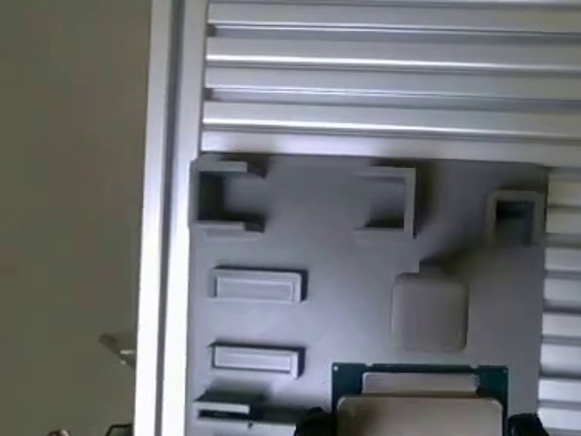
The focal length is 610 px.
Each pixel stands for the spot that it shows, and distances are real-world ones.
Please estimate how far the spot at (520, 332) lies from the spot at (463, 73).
0.156 metres.
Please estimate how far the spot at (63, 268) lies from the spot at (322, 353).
1.032 metres.
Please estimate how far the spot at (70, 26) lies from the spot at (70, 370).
0.691 metres.
